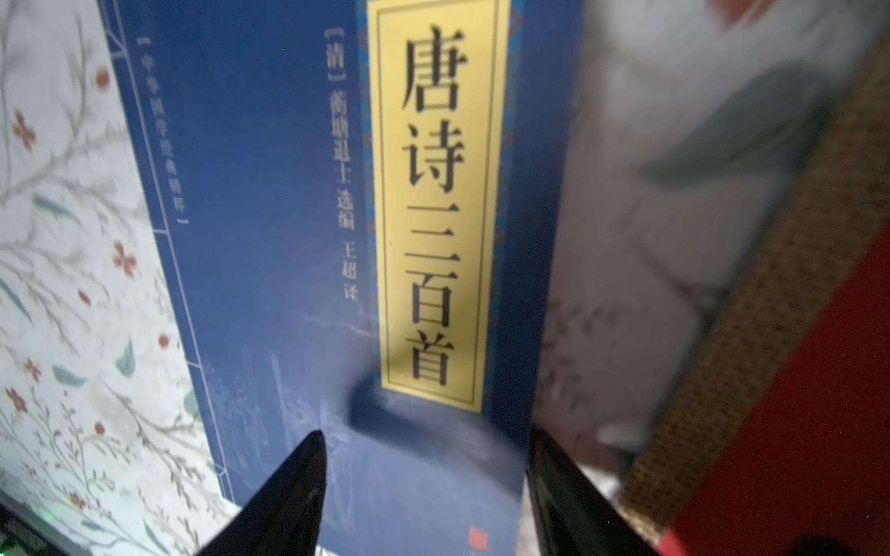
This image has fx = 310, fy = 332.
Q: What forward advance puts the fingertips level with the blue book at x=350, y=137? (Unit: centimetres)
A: 2.2 centimetres
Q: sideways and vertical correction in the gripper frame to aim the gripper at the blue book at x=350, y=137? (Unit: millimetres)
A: 22 millimetres to the left and 81 millimetres up
